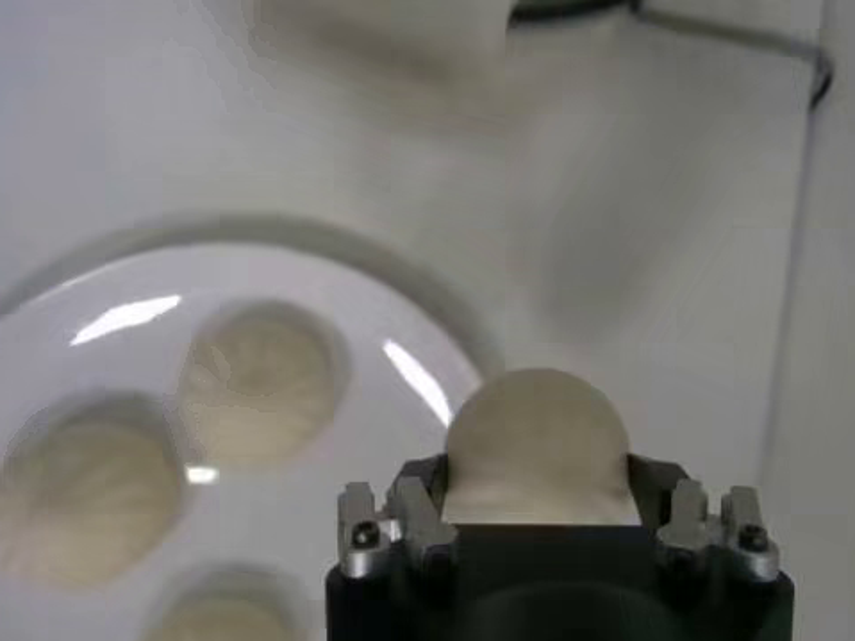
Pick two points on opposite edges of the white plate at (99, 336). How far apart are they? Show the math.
True size ≈ 19.3 cm
Opposite edges: (206, 247), (206, 575)
Apparent size = 575 − 247 = 328 px
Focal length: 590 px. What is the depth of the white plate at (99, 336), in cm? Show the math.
Depth = focal length × true size / apparent size = 590 × 19.3 / 328 = 34.7 cm
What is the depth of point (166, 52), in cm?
35.2
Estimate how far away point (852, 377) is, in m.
0.478
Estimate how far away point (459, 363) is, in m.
0.393
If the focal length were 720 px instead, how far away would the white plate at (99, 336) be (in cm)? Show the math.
Depth = focal length × true size / apparent size = 720 × 19.3 / 328 = 42.4 cm
